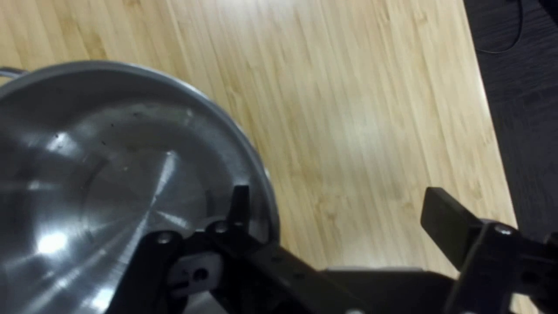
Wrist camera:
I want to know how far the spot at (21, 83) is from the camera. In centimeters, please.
roughly 12.1 cm
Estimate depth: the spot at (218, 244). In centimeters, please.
roughly 10.6 cm
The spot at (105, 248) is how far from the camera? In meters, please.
roughly 0.166 m
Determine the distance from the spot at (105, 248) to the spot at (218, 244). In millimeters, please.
roughly 94 mm
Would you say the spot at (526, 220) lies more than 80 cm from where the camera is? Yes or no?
yes
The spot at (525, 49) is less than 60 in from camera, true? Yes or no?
yes
